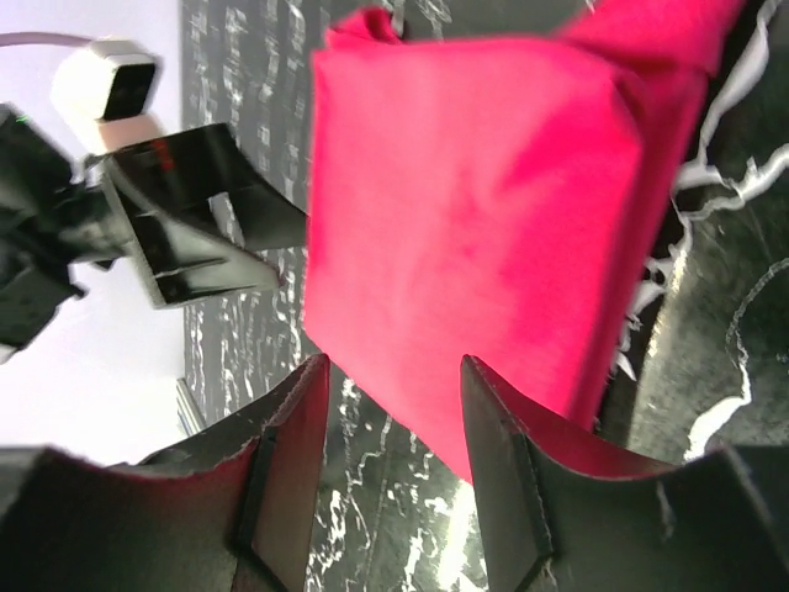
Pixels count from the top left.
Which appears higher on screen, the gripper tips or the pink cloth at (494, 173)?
the pink cloth at (494, 173)
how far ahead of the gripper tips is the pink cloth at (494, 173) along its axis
77 mm
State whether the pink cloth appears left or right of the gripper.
right
